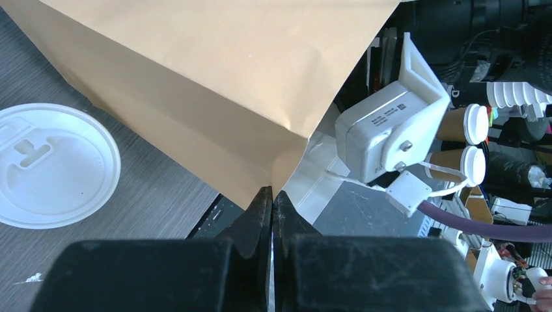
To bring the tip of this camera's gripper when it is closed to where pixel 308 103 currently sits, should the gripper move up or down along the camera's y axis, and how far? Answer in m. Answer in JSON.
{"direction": "up", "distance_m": 0.039}

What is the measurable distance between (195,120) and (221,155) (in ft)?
0.07

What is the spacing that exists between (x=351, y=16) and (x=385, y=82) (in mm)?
61

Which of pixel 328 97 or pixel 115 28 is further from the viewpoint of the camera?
pixel 115 28

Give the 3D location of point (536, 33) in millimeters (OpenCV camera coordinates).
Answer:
(136, -65, 145)

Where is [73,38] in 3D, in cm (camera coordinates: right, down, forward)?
(-12.0, -7.0, 16.4)

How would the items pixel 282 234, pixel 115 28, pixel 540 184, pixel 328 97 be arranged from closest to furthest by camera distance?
pixel 282 234
pixel 328 97
pixel 115 28
pixel 540 184

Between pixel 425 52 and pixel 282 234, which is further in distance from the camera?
pixel 425 52

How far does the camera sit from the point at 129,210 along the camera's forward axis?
0.31 meters

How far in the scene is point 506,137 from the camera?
1.48 metres

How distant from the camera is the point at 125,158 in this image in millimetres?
306

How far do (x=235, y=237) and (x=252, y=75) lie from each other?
0.07 m

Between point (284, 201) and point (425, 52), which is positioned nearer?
point (284, 201)

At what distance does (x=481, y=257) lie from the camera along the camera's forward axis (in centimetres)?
81.6

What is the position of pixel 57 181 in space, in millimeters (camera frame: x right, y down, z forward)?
(-153, 17, 195)

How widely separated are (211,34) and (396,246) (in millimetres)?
119

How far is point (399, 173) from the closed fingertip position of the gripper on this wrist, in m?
0.07

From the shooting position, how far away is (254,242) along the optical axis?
0.08 meters

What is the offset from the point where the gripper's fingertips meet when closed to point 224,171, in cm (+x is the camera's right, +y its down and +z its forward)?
(-2.7, -1.0, 1.1)

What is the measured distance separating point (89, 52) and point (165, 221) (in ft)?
0.71

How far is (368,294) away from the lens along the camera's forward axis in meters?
0.03

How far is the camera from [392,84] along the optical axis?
0.479 ft

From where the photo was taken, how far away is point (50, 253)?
269mm

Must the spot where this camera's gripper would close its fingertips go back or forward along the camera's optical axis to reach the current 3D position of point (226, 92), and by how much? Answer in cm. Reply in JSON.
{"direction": "back", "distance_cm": 3.7}

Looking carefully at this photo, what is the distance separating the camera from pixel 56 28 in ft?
0.56

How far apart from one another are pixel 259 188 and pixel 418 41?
13.2 cm

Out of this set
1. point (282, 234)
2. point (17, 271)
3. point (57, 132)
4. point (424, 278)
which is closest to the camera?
point (424, 278)
